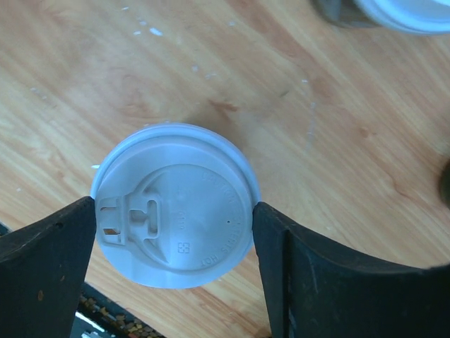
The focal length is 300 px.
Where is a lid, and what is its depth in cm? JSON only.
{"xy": [175, 177], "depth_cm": 14.0}
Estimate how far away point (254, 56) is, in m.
0.22
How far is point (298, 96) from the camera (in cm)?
23.0
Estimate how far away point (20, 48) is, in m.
0.23
